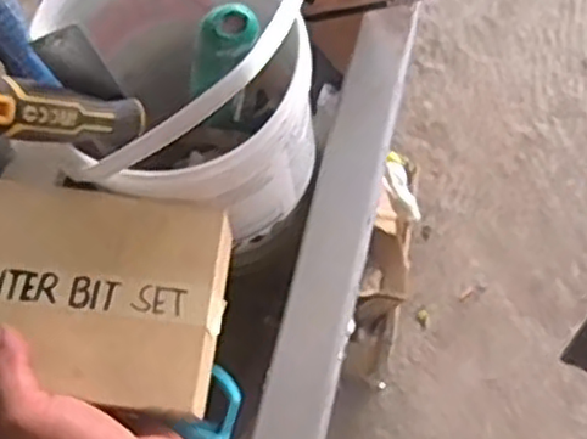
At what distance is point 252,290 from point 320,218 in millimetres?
80

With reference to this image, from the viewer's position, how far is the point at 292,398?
52.7cm

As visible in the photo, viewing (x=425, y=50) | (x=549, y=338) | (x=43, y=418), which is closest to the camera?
(x=43, y=418)

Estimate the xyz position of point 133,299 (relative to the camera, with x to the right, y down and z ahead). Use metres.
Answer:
(-0.092, 0.047, 0.455)

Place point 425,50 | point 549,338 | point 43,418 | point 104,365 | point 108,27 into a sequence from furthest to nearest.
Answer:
point 425,50 → point 549,338 → point 108,27 → point 104,365 → point 43,418

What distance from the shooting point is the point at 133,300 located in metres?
0.455

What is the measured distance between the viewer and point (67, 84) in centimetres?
45.7

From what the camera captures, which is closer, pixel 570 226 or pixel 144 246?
pixel 144 246

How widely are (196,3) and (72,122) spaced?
0.160m

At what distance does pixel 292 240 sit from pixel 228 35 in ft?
0.781

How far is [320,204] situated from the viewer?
0.591 metres

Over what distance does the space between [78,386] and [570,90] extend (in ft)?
5.108

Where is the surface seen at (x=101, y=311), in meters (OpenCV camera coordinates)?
(-0.109, 0.053, 0.453)

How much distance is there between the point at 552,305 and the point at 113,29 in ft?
3.894

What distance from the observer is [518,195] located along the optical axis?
1.641m

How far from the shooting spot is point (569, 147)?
1682 mm

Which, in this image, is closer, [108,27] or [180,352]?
[180,352]

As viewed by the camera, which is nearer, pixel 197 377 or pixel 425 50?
pixel 197 377

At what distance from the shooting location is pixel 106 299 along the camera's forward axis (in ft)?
1.494

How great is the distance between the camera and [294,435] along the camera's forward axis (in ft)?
1.704

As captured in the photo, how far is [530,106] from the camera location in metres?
1.727

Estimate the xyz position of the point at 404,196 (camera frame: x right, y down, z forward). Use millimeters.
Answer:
(201, -41, 1400)

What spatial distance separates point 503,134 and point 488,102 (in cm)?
8.5
